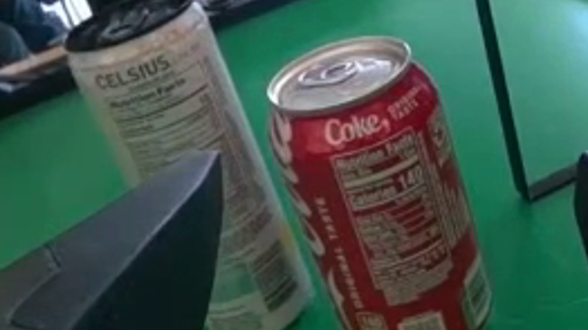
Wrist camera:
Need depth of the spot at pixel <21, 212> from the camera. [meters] around 0.564 m
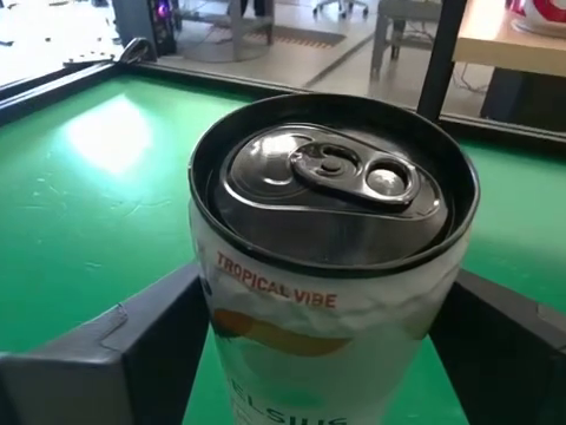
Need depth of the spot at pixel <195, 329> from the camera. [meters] around 0.089 m
